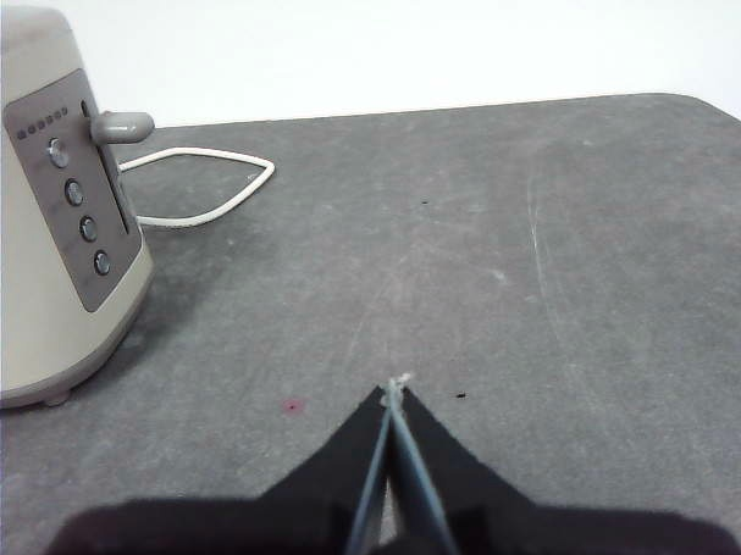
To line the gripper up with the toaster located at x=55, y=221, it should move 16.7 centimeters left and 0.7 centimeters up.
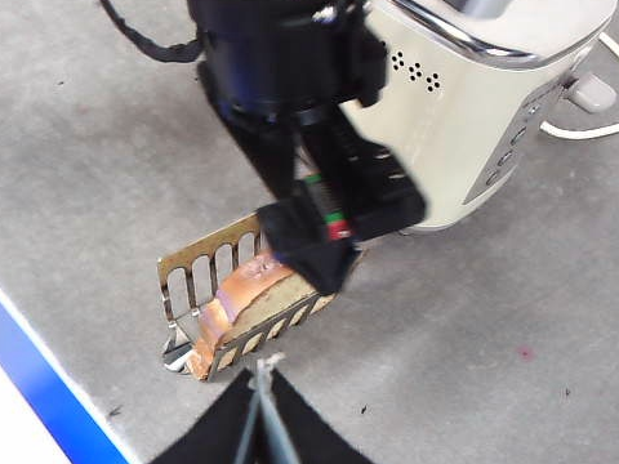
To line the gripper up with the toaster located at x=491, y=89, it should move 13.0 centimeters right and 4.6 centimeters up.
